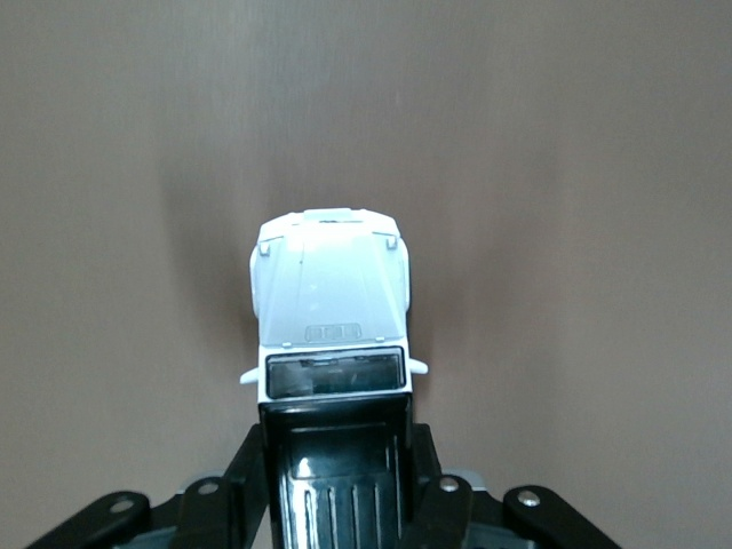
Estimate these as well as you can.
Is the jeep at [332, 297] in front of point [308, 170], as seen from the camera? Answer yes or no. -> yes
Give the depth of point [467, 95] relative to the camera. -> around 0.16 m
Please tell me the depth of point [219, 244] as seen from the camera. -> around 0.16 m
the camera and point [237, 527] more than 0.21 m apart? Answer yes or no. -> no
